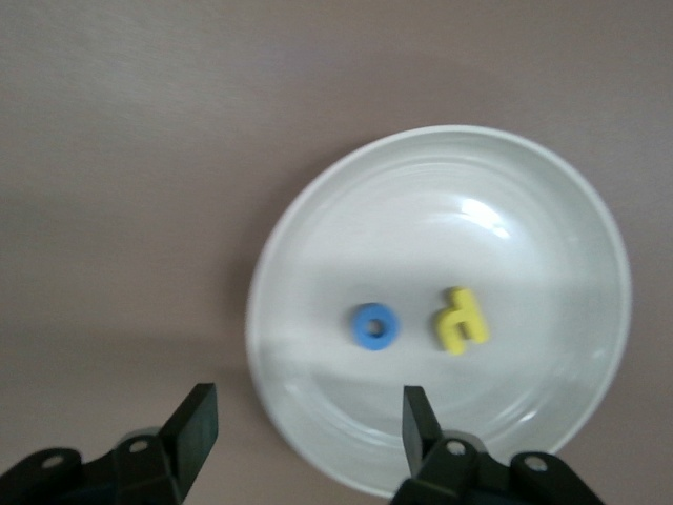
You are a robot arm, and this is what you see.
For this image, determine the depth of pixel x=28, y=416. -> 0.218 m from the camera.
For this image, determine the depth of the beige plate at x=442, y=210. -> 0.216 m from the camera.
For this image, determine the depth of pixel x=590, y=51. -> 0.215 m from the camera.
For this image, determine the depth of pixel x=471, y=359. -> 0.233 m from the camera.
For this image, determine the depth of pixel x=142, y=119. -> 0.199 m from the camera.
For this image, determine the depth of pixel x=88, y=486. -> 0.102 m from the camera.
